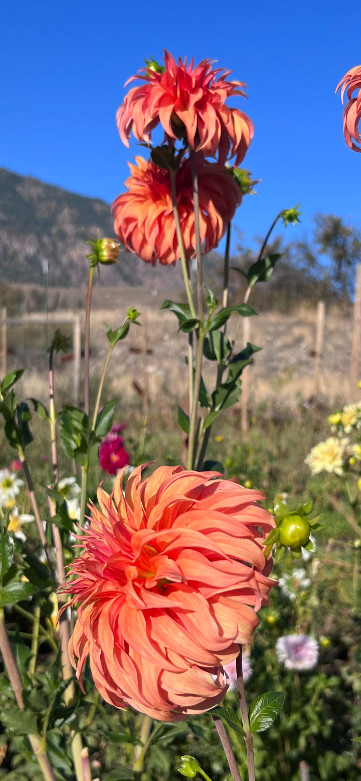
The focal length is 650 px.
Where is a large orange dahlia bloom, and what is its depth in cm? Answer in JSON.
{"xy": [168, 588], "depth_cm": 54.8}
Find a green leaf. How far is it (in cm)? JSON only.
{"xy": [227, 314], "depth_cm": 81.3}
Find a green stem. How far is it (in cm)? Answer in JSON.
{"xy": [87, 342], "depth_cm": 88.3}
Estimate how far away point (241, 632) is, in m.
0.507
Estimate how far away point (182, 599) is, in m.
0.517
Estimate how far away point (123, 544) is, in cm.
54.7
